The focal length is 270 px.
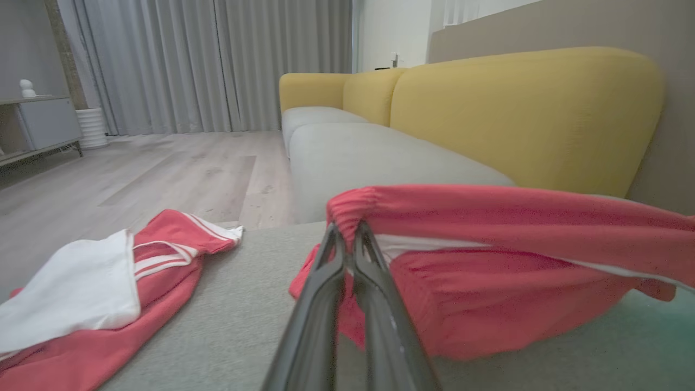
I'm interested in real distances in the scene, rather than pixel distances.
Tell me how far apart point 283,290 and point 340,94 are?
264.6 centimetres

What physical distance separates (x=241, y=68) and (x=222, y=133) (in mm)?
793

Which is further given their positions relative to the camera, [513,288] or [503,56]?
[503,56]

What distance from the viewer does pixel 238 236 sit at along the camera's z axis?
35.3 cm

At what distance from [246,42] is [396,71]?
7.524ft

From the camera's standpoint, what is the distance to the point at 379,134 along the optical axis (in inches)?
44.78

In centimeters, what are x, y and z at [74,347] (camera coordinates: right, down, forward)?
(-19.3, 9.8, 17.5)

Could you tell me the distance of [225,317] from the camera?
22.3 centimetres

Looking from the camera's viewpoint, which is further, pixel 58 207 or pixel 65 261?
pixel 58 207

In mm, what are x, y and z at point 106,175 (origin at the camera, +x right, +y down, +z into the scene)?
(-1612, -213, 1709)

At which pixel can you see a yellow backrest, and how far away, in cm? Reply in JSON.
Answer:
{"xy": [516, 109], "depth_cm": 74.8}

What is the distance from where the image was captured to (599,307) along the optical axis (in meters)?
0.180

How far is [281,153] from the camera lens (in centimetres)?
226.4

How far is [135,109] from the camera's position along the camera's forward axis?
9.662 ft

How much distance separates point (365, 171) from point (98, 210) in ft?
4.553

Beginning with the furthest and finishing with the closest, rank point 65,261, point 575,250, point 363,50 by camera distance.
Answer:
point 363,50 → point 65,261 → point 575,250

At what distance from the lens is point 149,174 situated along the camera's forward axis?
175.0 centimetres

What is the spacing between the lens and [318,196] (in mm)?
619
